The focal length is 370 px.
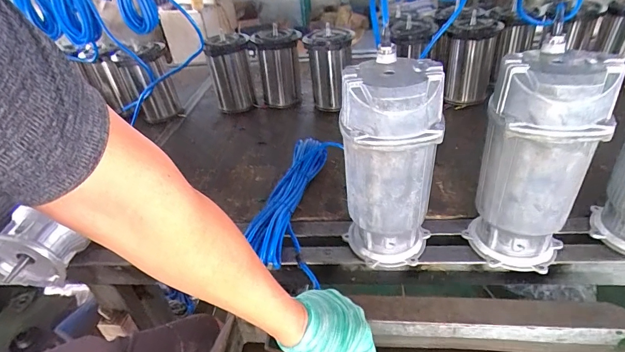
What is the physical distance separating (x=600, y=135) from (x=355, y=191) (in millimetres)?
293

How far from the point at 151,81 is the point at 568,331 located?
1.132m

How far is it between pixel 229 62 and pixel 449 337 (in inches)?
36.16

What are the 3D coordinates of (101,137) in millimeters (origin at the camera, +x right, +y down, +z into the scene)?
(-147, -26, 254)

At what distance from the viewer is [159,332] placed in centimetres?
60.0

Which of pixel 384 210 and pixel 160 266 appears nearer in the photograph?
pixel 160 266

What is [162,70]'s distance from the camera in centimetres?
107.7

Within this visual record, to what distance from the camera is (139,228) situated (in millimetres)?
287

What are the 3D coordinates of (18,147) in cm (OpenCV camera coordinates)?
(-17.5, -1.7, 21.8)

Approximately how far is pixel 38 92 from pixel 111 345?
1.510 feet

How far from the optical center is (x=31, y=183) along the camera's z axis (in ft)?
0.761

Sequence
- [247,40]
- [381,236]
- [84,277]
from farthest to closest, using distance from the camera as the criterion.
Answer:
[247,40], [84,277], [381,236]

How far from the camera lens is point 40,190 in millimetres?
238

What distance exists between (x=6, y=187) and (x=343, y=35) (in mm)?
912

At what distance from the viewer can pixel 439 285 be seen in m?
0.609

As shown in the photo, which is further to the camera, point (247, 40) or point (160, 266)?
point (247, 40)

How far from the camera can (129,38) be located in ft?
3.420

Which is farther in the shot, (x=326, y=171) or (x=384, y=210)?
(x=326, y=171)

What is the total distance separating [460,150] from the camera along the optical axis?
0.806 m

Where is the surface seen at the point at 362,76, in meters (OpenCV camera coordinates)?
(0.062, -0.123, 0.452)

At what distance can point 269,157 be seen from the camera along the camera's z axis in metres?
0.903

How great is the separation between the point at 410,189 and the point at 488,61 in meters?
0.709

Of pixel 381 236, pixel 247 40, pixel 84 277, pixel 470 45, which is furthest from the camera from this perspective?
pixel 247 40
